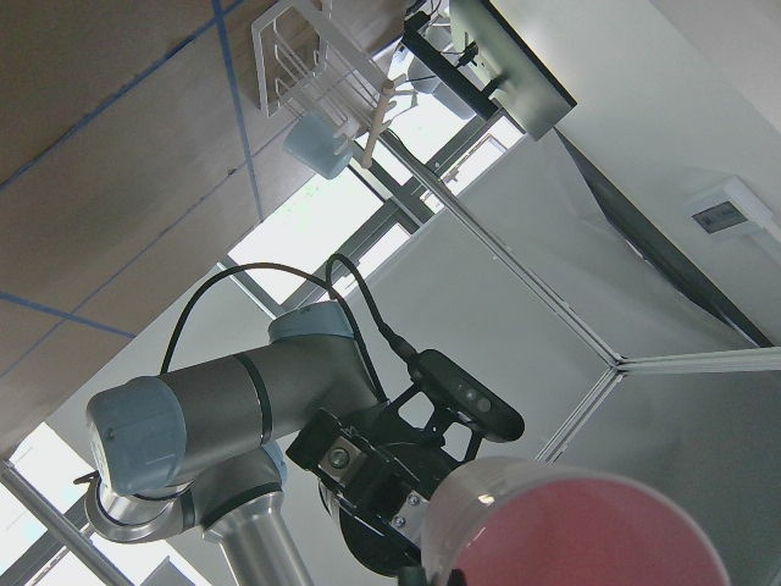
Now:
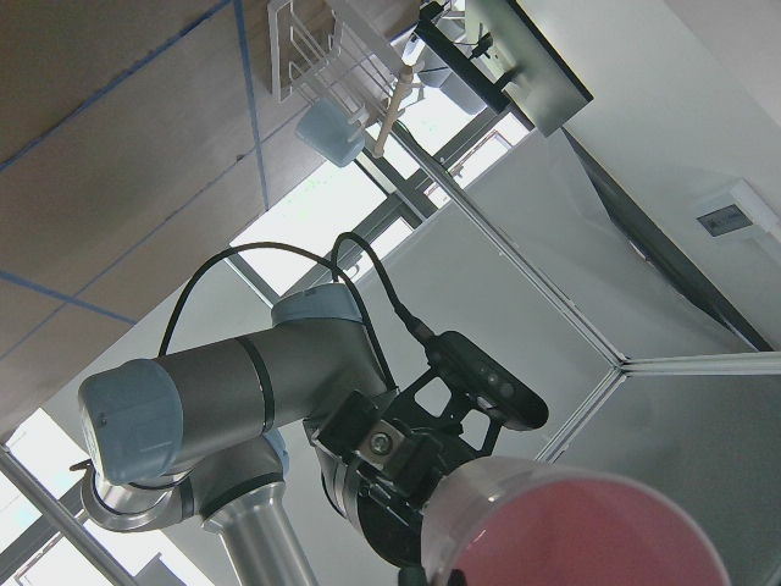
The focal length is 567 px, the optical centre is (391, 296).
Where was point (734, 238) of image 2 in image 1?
[729, 235]
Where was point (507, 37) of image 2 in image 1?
[491, 46]
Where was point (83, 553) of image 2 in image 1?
[89, 566]
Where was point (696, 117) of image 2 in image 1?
[687, 116]
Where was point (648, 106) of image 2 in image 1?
[640, 106]
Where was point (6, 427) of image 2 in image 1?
[9, 444]
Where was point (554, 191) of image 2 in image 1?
[550, 192]
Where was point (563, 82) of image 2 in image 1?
[547, 88]
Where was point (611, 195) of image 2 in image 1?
[607, 196]
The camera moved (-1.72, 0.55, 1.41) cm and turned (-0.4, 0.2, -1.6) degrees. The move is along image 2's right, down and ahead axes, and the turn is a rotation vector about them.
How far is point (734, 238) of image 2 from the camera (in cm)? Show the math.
In image 1: (729, 235)
Lens distortion: small
Without the rotation = (729, 235) rotated by (0.4, -0.2, 1.6) degrees = (728, 241)
Disparity in x = 728 − 734 = -6 px, too small to triangulate
Depth by eye ≈ 257.9 cm
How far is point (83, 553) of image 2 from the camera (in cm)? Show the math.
In image 1: (89, 566)
Lens distortion: small
Without the rotation = (89, 566) rotated by (0.4, -0.2, 1.6) degrees = (80, 553)
Disparity in x = 80 − 83 = -3 px, too small to triangulate
Depth by eye ≈ 116.6 cm
